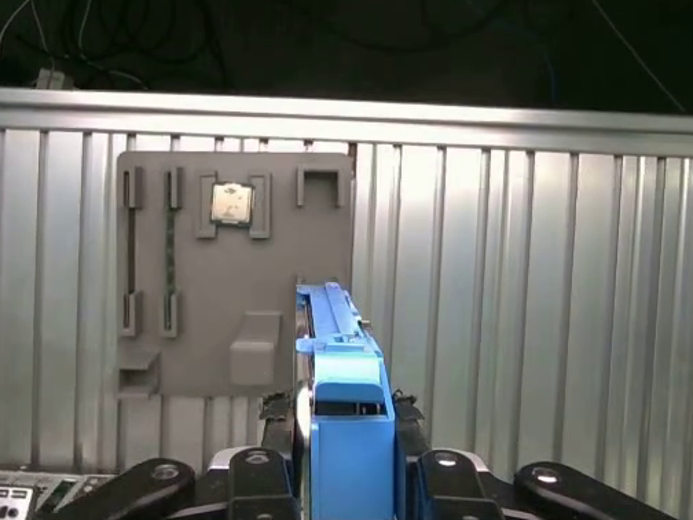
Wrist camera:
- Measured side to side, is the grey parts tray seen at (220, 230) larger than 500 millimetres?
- Nope.
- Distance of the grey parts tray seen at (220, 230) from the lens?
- About 47.7 centimetres.
